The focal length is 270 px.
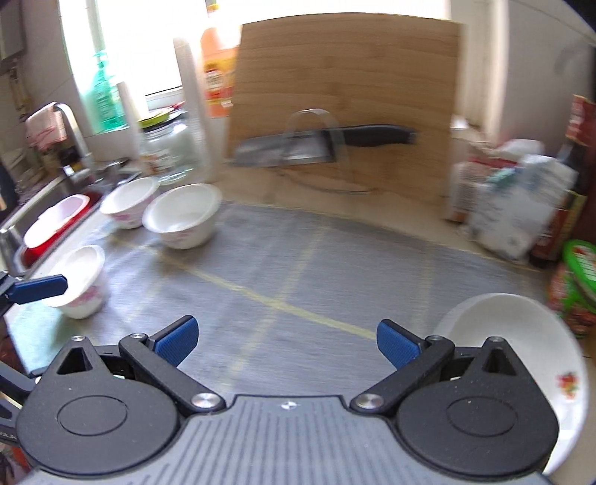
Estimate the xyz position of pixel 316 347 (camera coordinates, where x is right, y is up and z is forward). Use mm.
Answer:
(26, -86, 249)

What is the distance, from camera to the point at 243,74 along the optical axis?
1.228ft

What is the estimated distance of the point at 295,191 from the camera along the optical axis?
1.446 ft

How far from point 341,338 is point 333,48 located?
35.9cm

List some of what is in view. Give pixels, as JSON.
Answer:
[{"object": "sink", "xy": [48, 220]}]

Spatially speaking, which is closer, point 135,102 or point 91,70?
point 135,102

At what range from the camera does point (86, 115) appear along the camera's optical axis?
2.156ft

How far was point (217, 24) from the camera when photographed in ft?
1.24

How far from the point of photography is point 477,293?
0.26 metres

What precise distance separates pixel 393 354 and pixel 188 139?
560 mm

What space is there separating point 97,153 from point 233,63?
0.72 metres

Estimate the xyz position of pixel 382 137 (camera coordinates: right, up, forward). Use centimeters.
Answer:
(11.0, 13.8, 29.2)

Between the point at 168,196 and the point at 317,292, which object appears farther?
the point at 168,196

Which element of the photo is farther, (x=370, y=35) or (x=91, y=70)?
(x=91, y=70)

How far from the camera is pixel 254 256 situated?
1.134 feet

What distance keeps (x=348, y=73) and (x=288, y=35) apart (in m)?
0.12

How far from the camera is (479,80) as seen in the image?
0.32 m

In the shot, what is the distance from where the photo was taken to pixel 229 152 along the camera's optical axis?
44.2 cm
